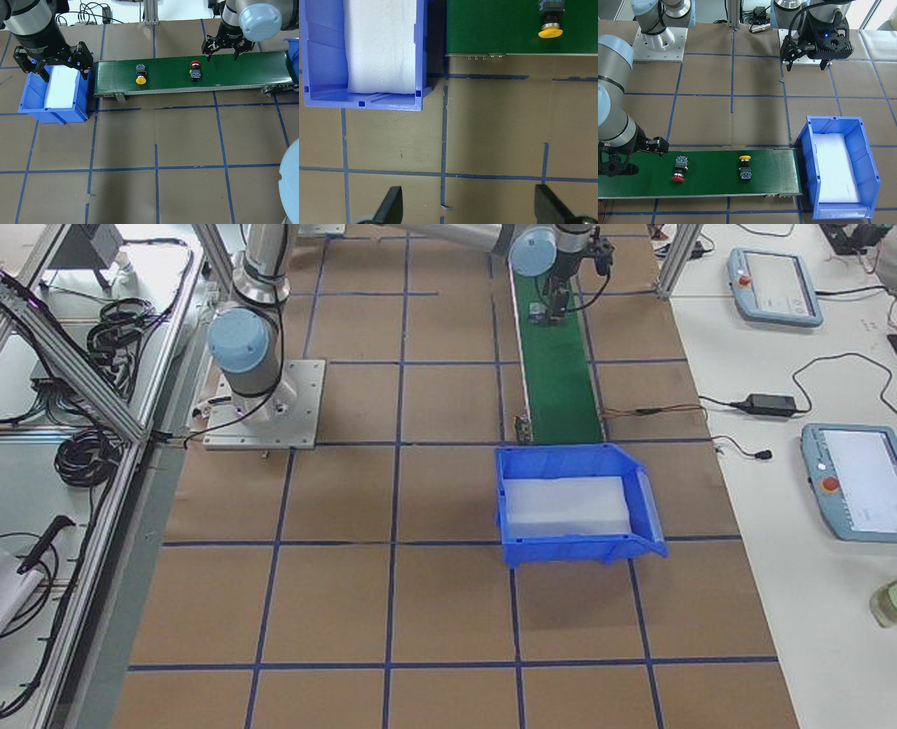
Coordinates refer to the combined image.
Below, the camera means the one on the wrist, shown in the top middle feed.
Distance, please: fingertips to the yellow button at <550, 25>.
~33.2 centimetres

